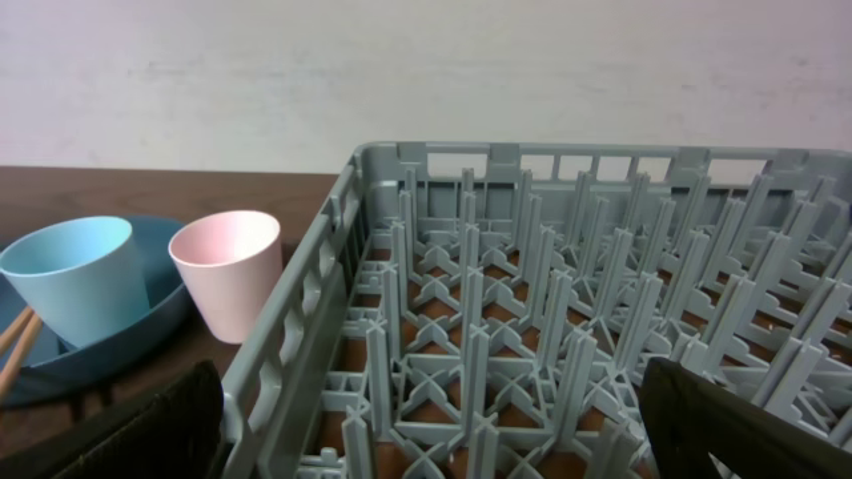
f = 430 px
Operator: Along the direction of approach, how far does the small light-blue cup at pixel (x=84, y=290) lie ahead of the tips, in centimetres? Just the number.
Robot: 17
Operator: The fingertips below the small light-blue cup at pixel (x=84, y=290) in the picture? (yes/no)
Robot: Yes
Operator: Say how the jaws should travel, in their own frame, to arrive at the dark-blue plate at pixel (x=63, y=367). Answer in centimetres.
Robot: left: 22; down: 11; forward: 13
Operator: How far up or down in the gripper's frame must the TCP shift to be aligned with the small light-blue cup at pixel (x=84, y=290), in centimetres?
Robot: down: 8
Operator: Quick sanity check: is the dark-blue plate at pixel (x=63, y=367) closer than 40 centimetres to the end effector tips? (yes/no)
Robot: Yes
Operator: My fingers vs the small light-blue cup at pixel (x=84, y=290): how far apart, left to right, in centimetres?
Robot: left: 22
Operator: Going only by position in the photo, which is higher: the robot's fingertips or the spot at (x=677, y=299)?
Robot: The spot at (x=677, y=299)
